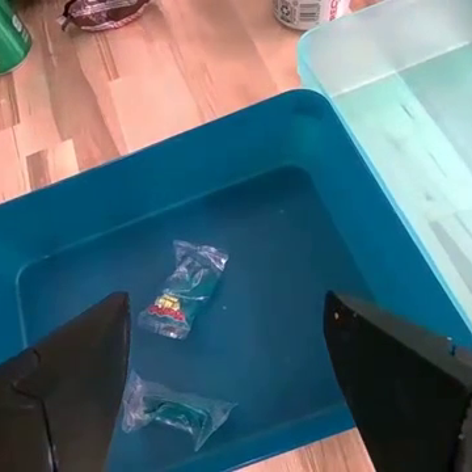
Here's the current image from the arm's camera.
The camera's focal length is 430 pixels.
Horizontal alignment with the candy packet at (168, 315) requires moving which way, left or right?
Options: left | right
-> left
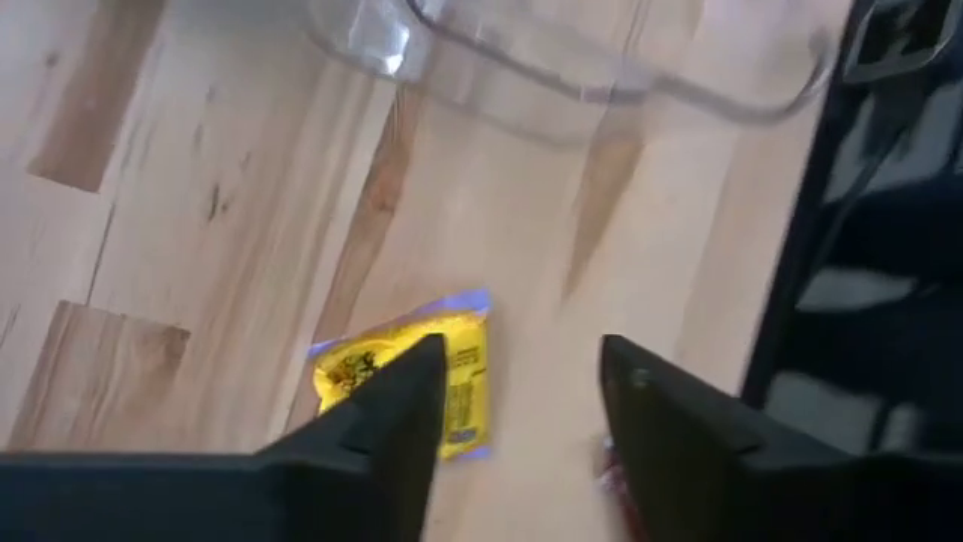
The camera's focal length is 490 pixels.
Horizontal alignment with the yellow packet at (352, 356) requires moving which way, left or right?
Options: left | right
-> left
